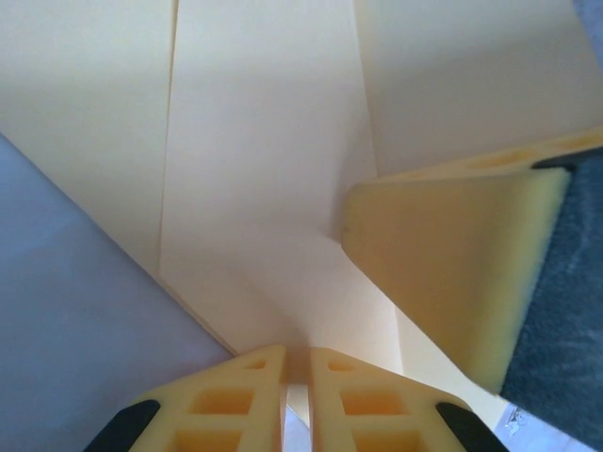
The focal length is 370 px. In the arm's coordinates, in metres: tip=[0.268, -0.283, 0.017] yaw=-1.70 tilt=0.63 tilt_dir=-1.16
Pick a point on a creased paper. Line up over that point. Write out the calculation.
Creased paper: pixel (265, 169)
Going straight down, the gripper lands at: (293, 360)
Error right in the picture ~ -0.009 m
Error up in the picture ~ 0.049 m
Picture right, in the arm's axes = (cos(yaw), sin(yaw)) = (cos(-1.70), sin(-1.70)) = (-0.129, -0.992)
Picture up, in the arm's axes = (-sin(yaw), cos(yaw)) = (0.992, -0.129)
Move = error right * picture right + error up * picture up = -0.009 * (-0.129, -0.992) + 0.049 * (0.992, -0.129) = (0.050, 0.003) m
Target = tip + move = (0.268, -0.283) + (0.050, 0.003) = (0.318, -0.280) m
Distance to move = sqrt(0.050**2 + 0.003**2) = 0.050 m
Lined up to begin with (within 0.02 m)? 0.050 >= 0.02, so no
